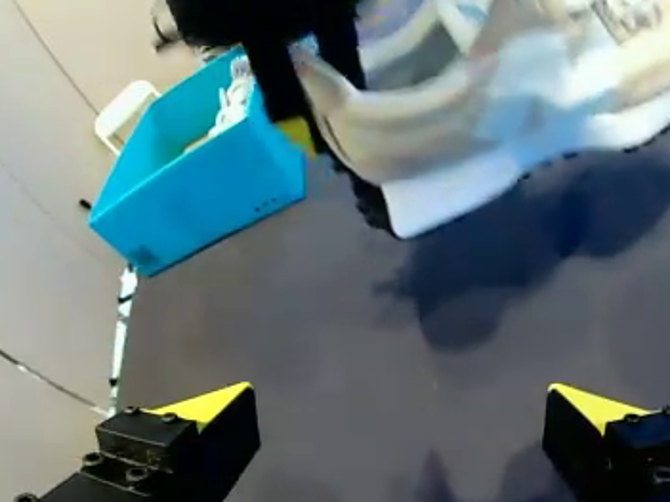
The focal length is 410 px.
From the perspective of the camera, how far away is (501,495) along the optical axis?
228 millimetres

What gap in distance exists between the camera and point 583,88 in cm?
16.9

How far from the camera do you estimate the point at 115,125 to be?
6.954ft

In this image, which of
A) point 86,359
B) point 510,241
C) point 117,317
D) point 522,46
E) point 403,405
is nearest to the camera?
point 522,46

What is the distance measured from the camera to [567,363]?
0.259 m

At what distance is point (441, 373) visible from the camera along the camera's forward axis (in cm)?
30.7

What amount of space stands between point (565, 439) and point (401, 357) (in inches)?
9.78

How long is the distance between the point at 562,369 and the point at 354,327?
0.622ft

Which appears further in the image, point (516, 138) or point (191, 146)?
point (191, 146)

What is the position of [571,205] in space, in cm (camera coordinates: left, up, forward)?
(-22.3, 4.3, 33.5)

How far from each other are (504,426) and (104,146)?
2.624m

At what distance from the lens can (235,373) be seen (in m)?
0.408

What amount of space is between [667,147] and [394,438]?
398 mm

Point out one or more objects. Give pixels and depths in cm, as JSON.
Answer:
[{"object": "shoe", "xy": [560, 58], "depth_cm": 16.2}]

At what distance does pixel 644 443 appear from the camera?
0.184 feet

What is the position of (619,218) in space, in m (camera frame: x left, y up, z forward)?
(-0.256, 0.029, 0.300)

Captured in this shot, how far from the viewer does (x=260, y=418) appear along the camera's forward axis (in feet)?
1.186
